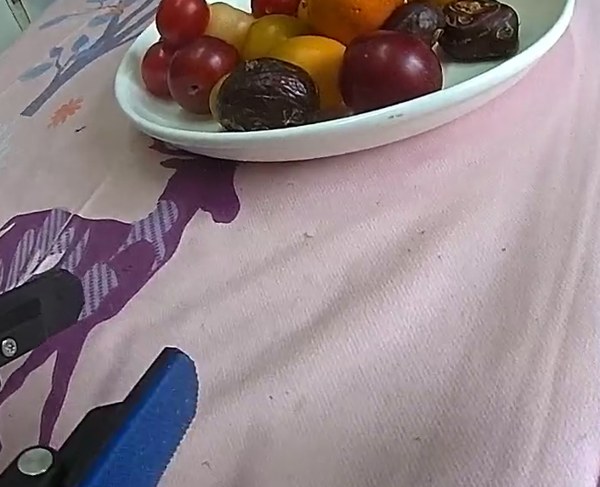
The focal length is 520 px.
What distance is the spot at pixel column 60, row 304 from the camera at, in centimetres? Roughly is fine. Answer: ~15 centimetres
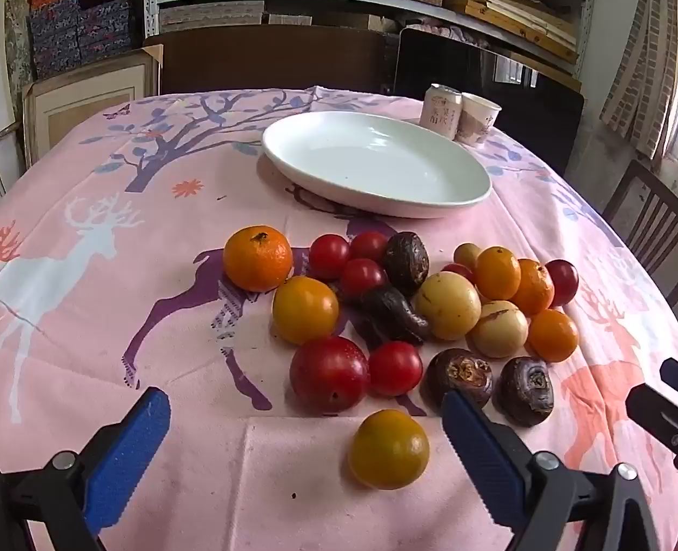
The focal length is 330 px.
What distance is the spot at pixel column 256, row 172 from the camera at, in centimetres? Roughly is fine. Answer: ~33 centimetres
